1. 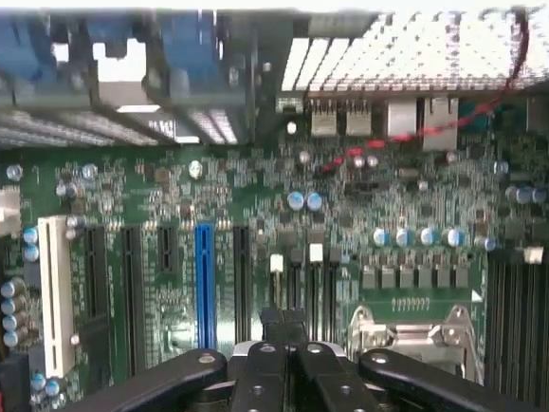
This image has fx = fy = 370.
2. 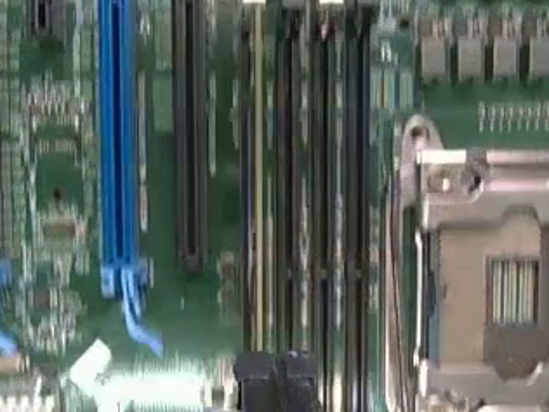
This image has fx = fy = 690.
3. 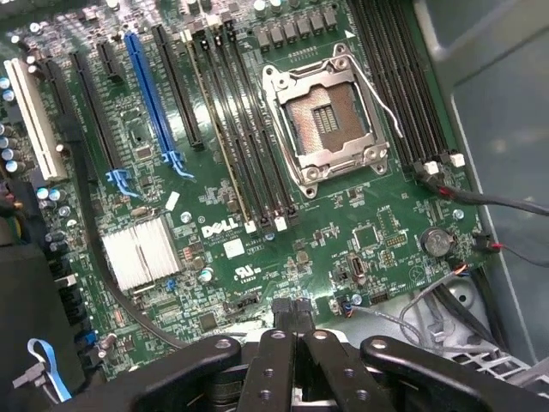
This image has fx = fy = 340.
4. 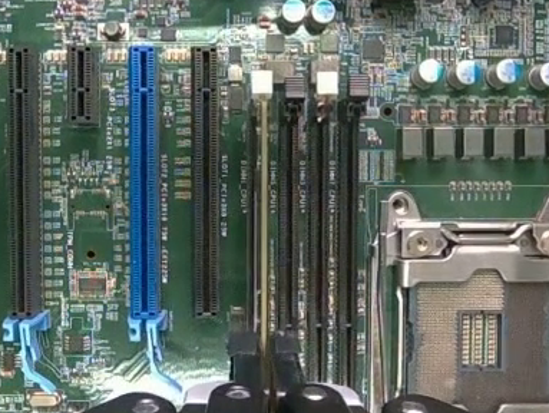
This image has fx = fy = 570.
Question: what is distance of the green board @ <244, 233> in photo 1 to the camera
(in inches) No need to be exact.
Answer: about 8 inches

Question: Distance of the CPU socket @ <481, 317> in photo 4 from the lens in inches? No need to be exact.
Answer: about 8 inches

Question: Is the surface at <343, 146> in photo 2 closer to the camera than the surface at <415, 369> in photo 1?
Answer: no

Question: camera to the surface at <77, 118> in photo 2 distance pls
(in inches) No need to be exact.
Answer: about 8 inches

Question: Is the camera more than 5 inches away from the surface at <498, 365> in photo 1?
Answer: yes

